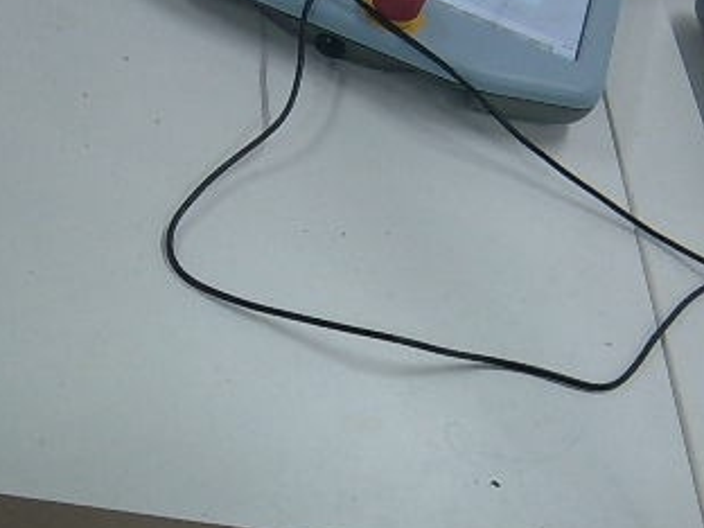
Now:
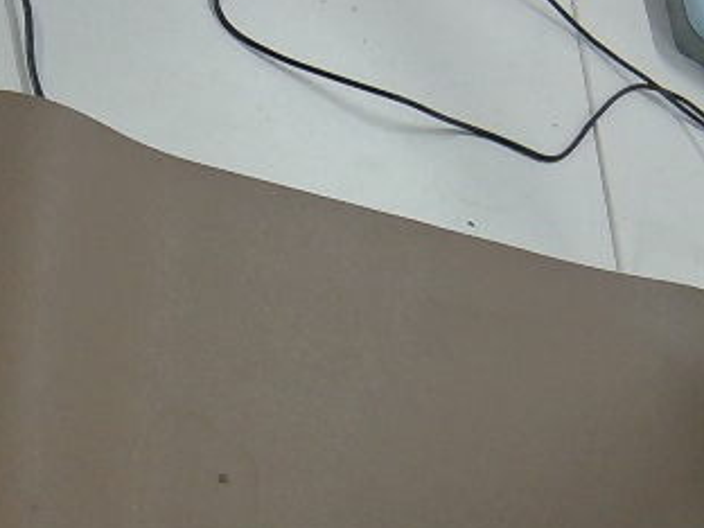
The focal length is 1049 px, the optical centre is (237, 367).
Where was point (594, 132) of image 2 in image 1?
[662, 345]
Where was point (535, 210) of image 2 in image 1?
[585, 456]
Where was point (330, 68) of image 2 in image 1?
[311, 311]
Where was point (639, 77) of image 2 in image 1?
out of view
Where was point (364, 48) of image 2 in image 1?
[355, 279]
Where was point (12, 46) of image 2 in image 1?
out of view
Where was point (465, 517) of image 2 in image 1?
out of view
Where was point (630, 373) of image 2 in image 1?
out of view
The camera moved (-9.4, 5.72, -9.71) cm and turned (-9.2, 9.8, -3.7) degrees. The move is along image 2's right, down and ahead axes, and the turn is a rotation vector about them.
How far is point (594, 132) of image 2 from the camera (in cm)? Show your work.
Same point in image 1: (662, 345)
Lens distortion: small
Corrected for the turn = (662, 345) rotated by (9.2, -9.8, 3.7) degrees = (475, 201)
Parallax in x = 475 - 594 = -119 px
Pixels from centre = 475 - 237 = 238 px
Depth = (focal length * move right - pixels from centre * move ahead) / parallax = (1049 * (-9.4) - 238 * (-9.71)) / (-119) = (-9860.6 - (-2310.98)) / (-119) = -7549.62 / (-119) = 63.4 cm
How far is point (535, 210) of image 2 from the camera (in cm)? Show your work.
Same point in image 1: (585, 456)
Lens distortion: small
Corrected for the turn = (585, 456) rotated by (9.2, -9.8, 3.7) degrees = (393, 302)
Parallax in x = 393 - 535 = -142 px
Pixels from centre = 393 - 237 = 156 px
Depth = (focal length * move right - pixels from centre * move ahead) / parallax = (1049 * (-9.4) - 156 * (-9.71)) / (-142) = (-9860.6 - (-1514.76)) / (-142) = -8345.84 / (-142) = 58.8 cm
